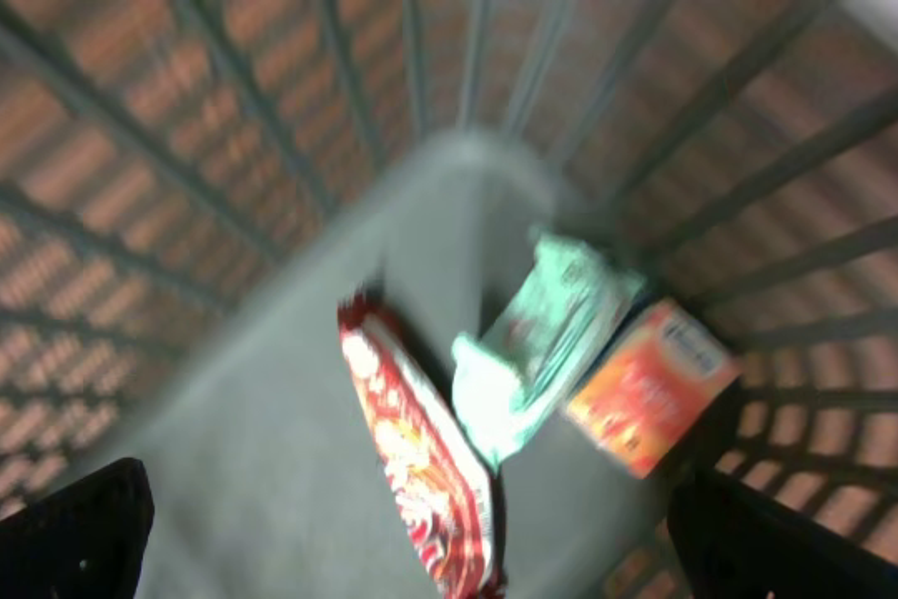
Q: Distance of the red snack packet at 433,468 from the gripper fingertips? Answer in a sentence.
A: Right now, the red snack packet at 433,468 is 182 mm from the gripper tips.
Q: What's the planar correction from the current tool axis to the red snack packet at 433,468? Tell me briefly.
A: It's 13 mm right and 121 mm down.
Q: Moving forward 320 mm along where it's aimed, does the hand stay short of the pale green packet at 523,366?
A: no
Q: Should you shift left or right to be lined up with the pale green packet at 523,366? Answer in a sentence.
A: In the photo, the pale green packet at 523,366 is found to the right of the gripper.
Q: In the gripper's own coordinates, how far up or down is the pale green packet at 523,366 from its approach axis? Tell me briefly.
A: It's 72 mm down.
